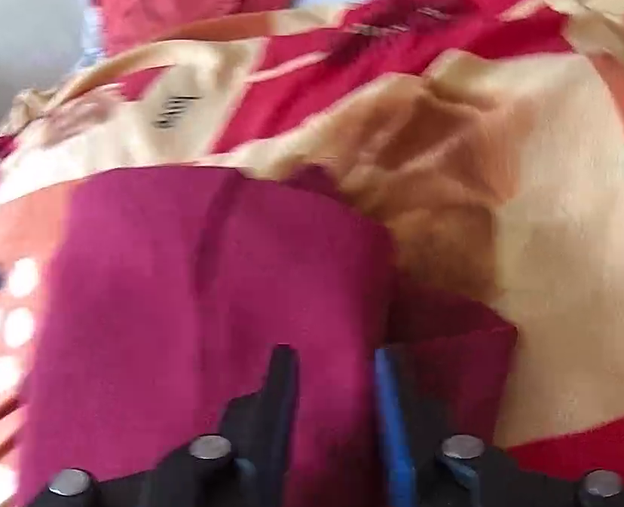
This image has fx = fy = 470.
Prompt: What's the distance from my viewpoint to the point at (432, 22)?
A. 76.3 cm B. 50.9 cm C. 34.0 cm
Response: C

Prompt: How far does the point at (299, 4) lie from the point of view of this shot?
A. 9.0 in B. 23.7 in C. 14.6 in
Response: B

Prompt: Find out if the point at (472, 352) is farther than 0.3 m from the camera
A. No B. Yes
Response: A

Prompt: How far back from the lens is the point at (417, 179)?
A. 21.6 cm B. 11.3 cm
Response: A

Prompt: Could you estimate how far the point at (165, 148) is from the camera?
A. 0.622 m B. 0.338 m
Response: B

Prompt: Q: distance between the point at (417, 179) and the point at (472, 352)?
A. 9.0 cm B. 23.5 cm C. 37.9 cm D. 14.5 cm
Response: A

